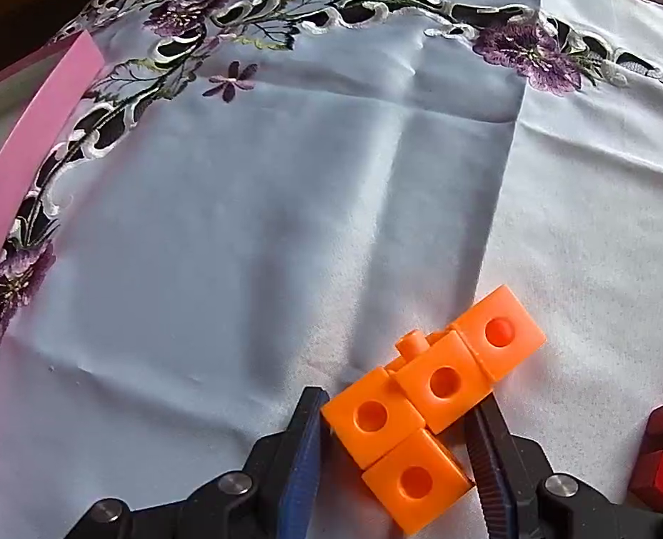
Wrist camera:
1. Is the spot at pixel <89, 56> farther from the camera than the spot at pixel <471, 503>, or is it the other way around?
Seen from the camera, of the spot at pixel <89, 56> and the spot at pixel <471, 503> the further one is the spot at pixel <89, 56>.
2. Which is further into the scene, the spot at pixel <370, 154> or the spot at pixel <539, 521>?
Of the pair the spot at pixel <370, 154> and the spot at pixel <539, 521>, the one farther out is the spot at pixel <370, 154>.
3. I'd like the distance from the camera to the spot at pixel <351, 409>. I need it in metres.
The distance from the camera to the spot at pixel <351, 409> is 0.106 m.
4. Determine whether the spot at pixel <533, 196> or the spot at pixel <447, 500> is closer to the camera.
Of the spot at pixel <533, 196> and the spot at pixel <447, 500>, the lower depth value goes to the spot at pixel <447, 500>.
